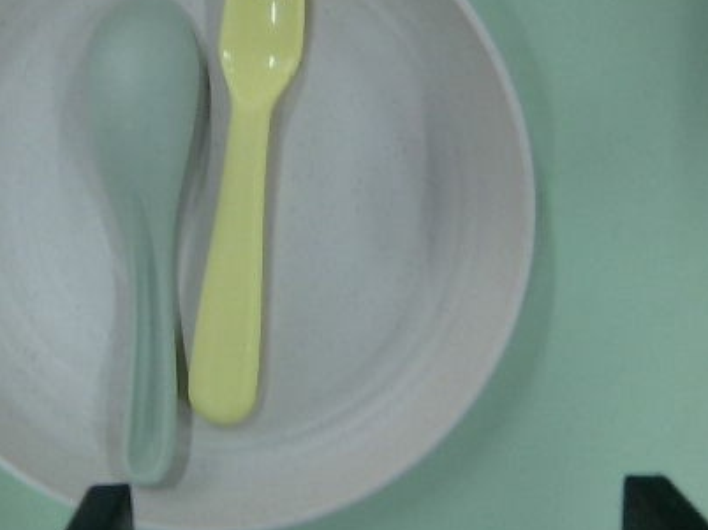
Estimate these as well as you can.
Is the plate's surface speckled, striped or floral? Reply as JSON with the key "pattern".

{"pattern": "speckled"}

To aim straight at the plate seen at 397,222, how far up or down in the gripper's own frame should the gripper travel?

up: 4.1cm

The plate seen at 397,222: still ahead of the fingertips after they advance 20cm in the direction they face? Reply YES or NO.

NO

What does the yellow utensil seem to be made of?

It seems to be made of plastic.

How far to the side of the end effector does the plate seen at 397,222 lie?

right: 1.5cm

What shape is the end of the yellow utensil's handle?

Rounded

